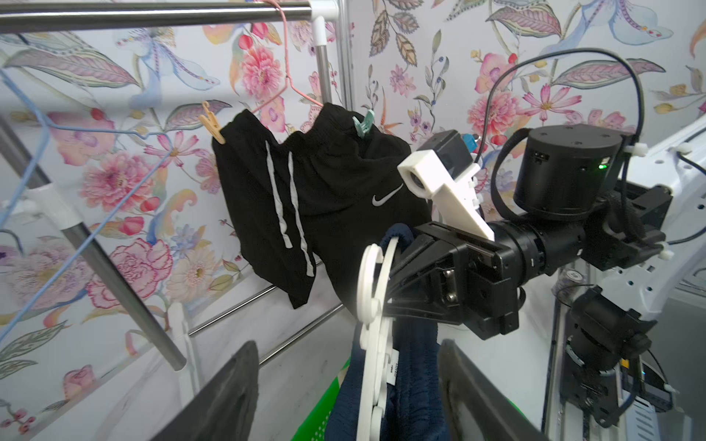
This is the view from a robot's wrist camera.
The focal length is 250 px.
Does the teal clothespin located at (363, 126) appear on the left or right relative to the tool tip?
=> right
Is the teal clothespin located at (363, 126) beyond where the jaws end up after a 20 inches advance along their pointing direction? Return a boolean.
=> false
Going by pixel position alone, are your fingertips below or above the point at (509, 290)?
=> below
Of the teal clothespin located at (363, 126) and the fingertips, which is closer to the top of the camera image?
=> the teal clothespin located at (363, 126)
